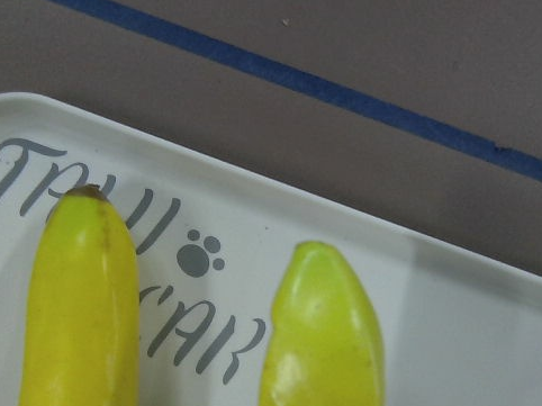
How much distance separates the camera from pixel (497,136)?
23.1 cm
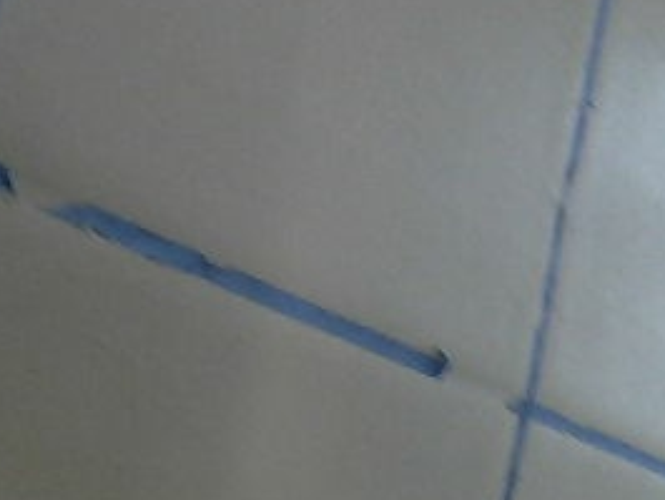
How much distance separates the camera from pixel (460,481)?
62.9 cm
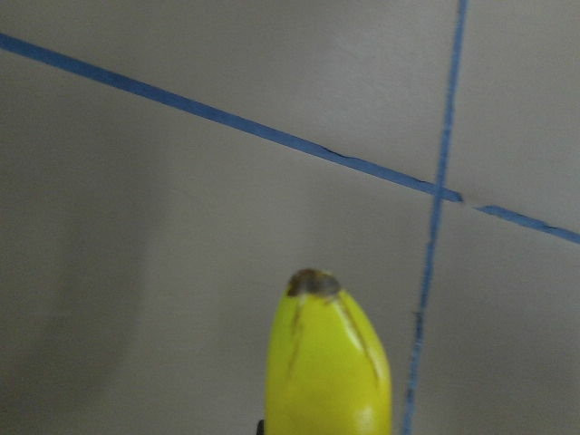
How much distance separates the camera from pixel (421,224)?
37.6 cm
